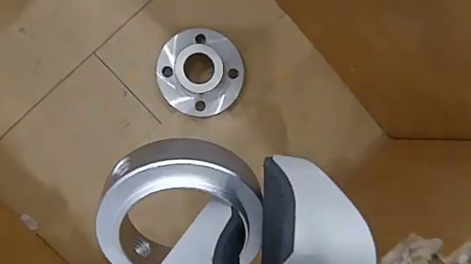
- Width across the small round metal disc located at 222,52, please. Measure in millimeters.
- 57 mm
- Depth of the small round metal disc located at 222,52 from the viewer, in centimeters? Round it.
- 27 cm
